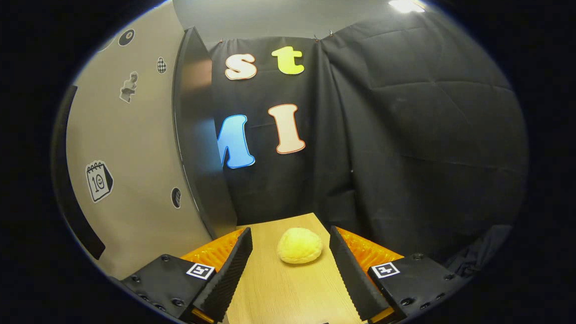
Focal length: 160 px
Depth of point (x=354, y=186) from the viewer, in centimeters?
around 82.9 centimeters
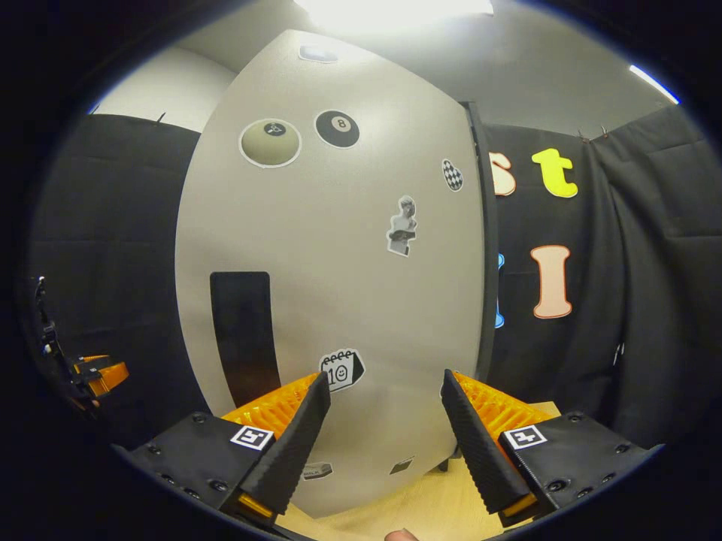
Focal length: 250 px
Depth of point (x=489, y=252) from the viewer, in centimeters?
around 29.5 centimeters
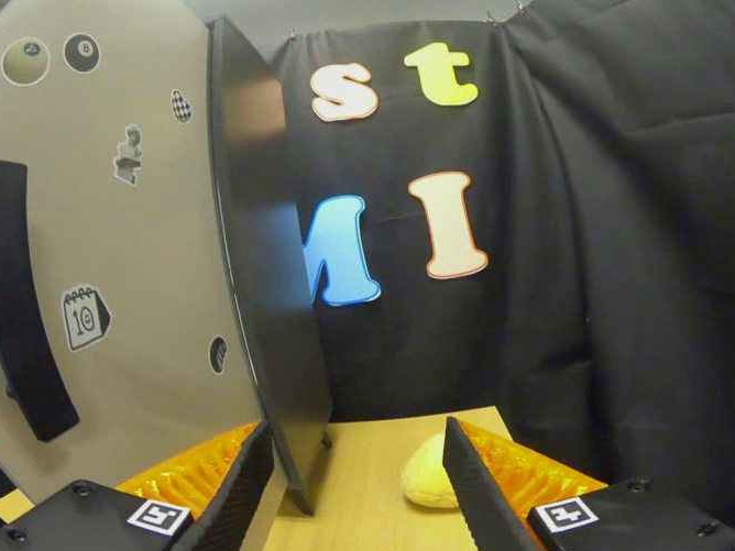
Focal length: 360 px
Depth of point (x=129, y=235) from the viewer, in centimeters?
around 22.2 centimeters
